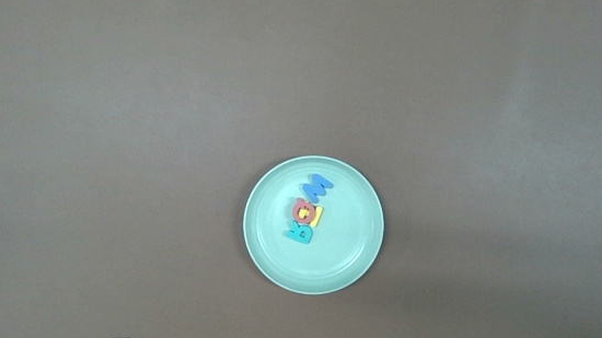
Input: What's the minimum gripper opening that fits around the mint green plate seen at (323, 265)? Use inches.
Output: 7.9 inches
